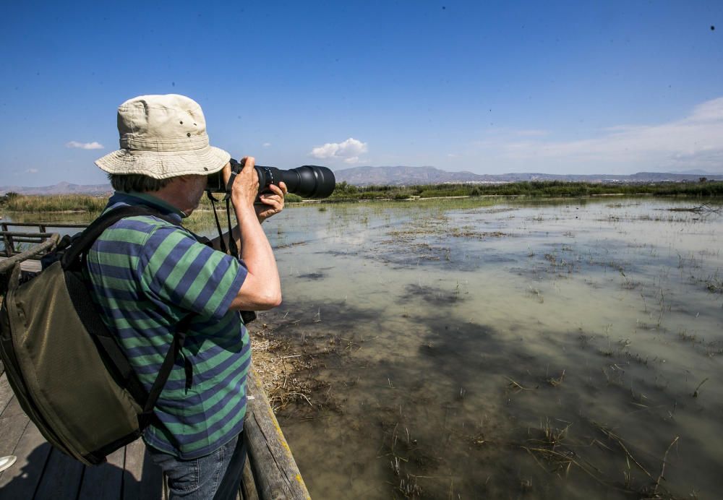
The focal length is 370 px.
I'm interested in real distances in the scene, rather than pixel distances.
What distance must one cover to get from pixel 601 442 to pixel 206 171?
134 inches

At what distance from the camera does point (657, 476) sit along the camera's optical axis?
2.55 metres

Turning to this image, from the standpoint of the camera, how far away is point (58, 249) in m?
1.05

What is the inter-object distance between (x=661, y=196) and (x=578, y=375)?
3431cm

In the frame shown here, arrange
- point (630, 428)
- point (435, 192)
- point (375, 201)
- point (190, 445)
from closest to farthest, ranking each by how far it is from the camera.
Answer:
1. point (190, 445)
2. point (630, 428)
3. point (375, 201)
4. point (435, 192)

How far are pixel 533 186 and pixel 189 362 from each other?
45.0 m

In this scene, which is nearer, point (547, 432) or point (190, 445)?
point (190, 445)

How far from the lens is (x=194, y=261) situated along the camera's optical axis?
0.88 meters

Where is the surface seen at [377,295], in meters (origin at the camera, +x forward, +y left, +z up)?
(6.51, -0.27, -0.79)

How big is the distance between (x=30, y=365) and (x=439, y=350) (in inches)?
160

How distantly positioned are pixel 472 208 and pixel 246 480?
23.5m

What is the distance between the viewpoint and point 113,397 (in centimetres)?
96

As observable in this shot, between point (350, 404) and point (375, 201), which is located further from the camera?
point (375, 201)

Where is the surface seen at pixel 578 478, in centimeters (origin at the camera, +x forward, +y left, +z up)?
(258, -151, -159)

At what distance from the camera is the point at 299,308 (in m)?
6.09

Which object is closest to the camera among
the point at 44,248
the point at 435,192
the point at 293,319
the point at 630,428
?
the point at 630,428

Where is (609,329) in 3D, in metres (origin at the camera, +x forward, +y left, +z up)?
(4.74, -3.18, -1.01)

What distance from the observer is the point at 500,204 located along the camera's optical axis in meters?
26.3

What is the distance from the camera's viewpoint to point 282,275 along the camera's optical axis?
8.01 meters

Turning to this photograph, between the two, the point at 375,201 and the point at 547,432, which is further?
the point at 375,201

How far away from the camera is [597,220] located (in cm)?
1546

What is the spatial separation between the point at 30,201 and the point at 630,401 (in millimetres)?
33462

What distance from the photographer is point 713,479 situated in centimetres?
250
